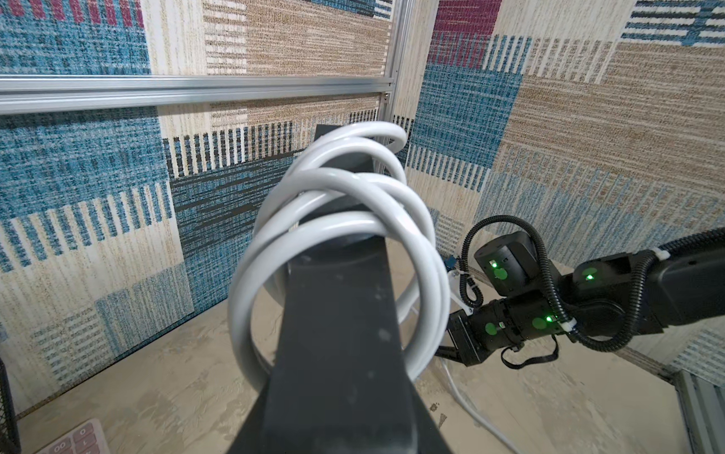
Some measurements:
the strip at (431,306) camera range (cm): 9.6
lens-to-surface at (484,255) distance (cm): 40.0
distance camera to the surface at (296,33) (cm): 46.8
